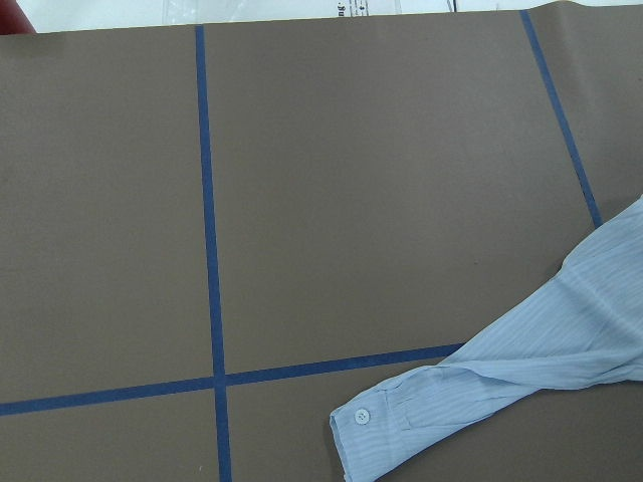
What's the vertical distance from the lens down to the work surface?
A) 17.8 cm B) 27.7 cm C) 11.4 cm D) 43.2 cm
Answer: D
